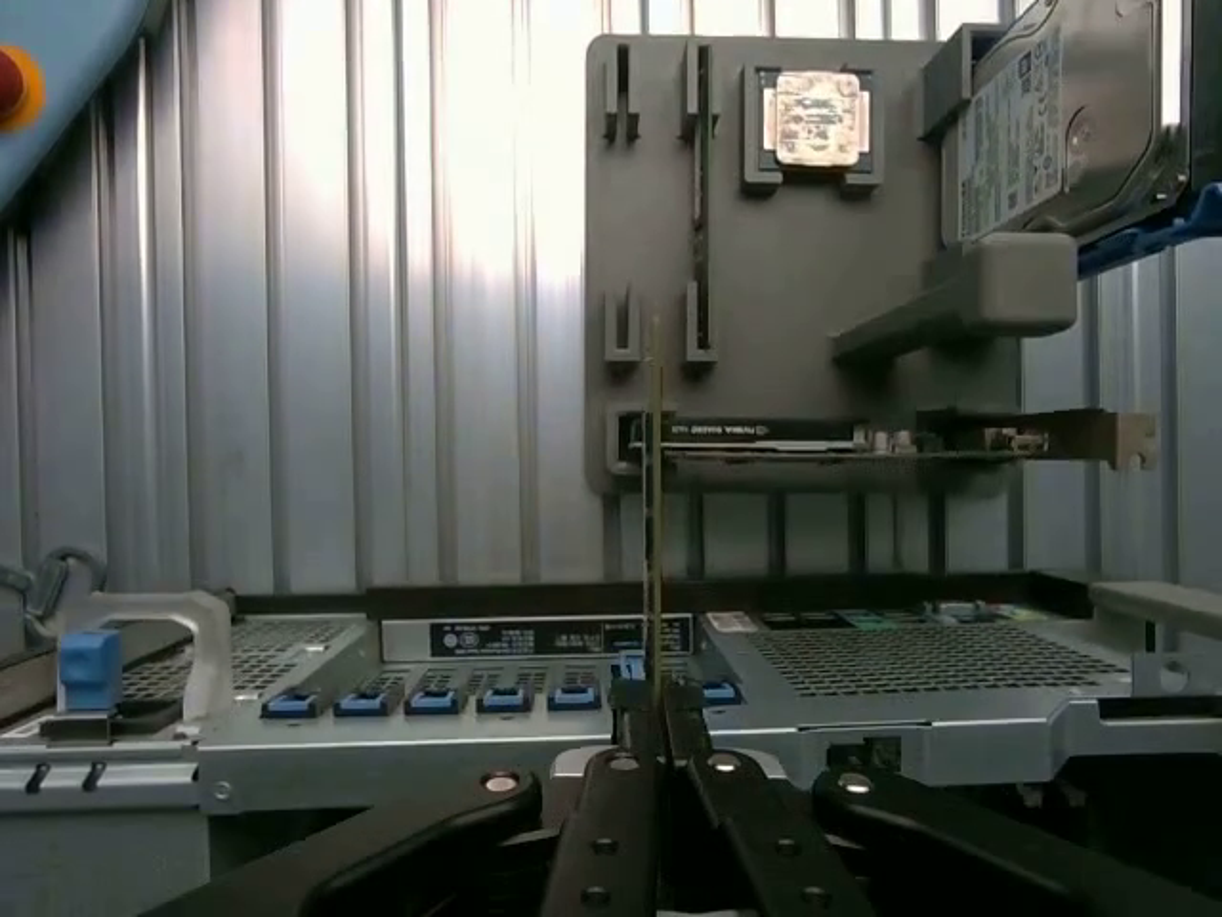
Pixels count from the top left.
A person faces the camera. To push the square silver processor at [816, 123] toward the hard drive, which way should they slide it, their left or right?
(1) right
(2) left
(2) left
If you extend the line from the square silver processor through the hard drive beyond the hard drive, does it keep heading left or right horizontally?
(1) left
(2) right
(2) right
